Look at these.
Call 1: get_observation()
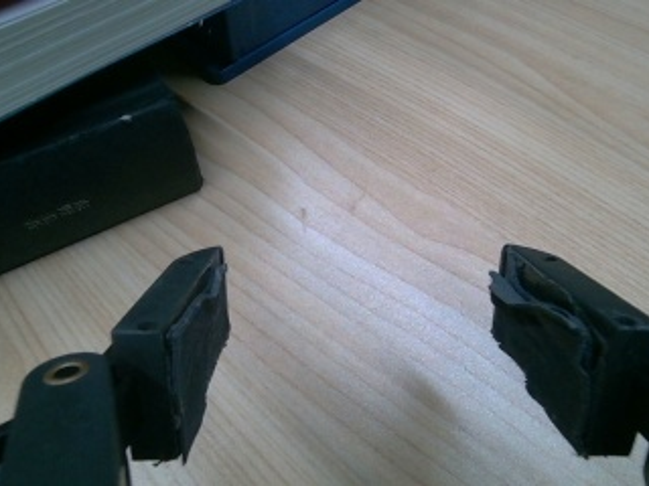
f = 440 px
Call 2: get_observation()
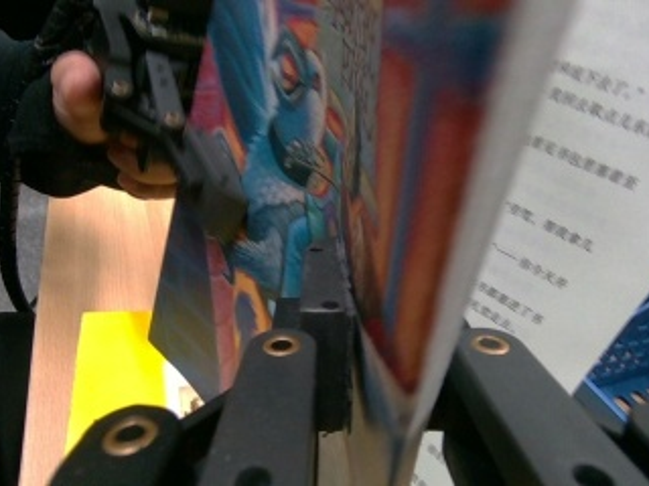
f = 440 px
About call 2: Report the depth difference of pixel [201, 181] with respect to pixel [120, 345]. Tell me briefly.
Around -2.4 inches, I think.
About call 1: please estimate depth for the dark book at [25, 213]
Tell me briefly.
Approximately 4.9 inches.
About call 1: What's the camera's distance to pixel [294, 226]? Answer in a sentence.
The depth is 6.0 inches.
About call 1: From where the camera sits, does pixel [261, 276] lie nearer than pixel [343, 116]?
yep
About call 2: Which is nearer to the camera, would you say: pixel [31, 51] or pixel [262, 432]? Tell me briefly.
Pixel [262, 432], I think.
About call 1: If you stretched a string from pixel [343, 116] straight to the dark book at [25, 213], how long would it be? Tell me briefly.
Roughly 4.6 inches.
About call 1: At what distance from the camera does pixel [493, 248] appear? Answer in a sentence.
Pixel [493, 248] sits about 5.9 inches away.
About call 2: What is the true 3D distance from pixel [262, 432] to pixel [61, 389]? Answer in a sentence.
I'd say 10.1 inches.
